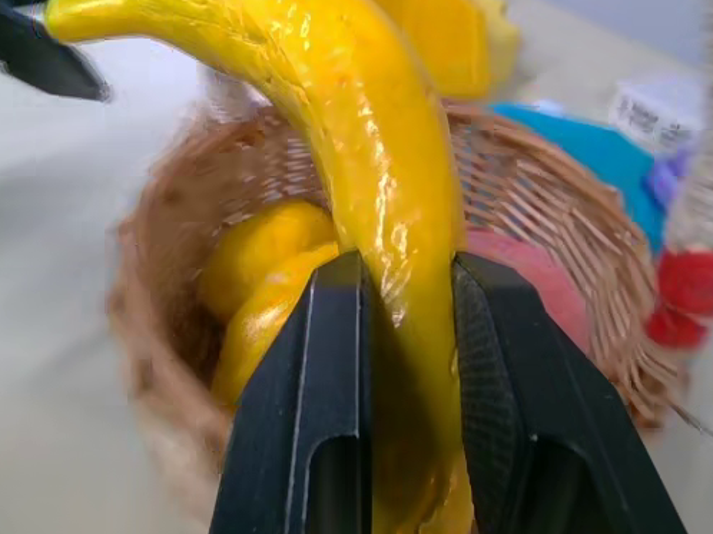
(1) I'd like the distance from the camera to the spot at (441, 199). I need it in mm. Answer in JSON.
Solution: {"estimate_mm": 99}
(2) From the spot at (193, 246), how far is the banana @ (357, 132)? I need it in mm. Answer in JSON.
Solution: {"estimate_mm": 166}
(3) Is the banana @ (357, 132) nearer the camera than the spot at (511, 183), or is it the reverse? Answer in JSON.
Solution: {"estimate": "banana @ (357, 132)"}
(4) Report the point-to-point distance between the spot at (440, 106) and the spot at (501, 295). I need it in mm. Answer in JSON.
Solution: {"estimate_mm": 48}
